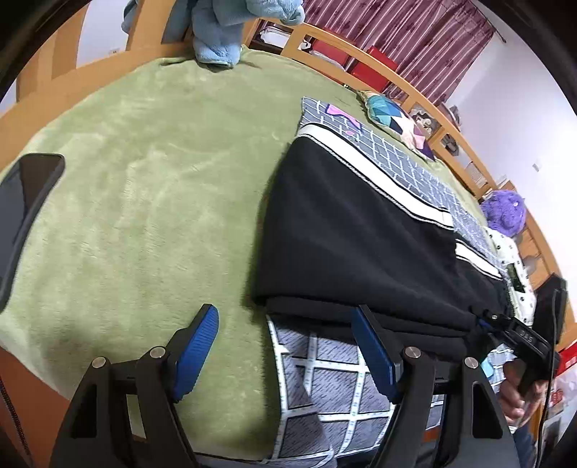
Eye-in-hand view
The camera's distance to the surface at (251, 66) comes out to 526 millimetres.
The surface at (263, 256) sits 146 millimetres from the camera.
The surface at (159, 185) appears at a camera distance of 154 millimetres.
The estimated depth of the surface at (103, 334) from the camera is 84 millimetres.
